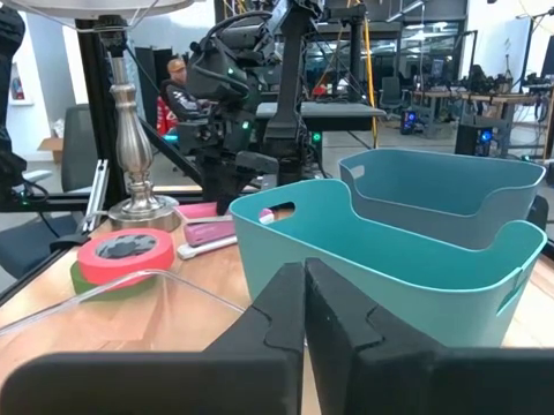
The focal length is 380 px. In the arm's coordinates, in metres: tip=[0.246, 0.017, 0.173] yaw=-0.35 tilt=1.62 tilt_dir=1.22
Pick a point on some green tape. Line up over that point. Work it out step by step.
Green tape: at (125, 293)
Going straight down, the gripper lands: below the image
Error right in the image ≈ -0.191 m
Error up in the image ≈ 0.306 m
Image right, in the arm's axes = (cos(yaw), sin(yaw)) = (cos(-0.35), sin(-0.35)) = (0.939, -0.343)
Image up, in the arm's axes = (-sin(yaw), cos(yaw)) = (0.343, 0.939)
Move = error right × image right + error up × image up = -0.191 × (0.939, -0.343) + 0.306 × (0.343, 0.939) = (-0.074, 0.353) m
Target = tip + move = (0.246, 0.017) + (-0.074, 0.353) = (0.172, 0.370) m
Length of the move = √((-0.074)² + 0.353²) = 0.361 m
Lined up to begin with (within 0.02 m)? 0.361 ≥ 0.02, so no
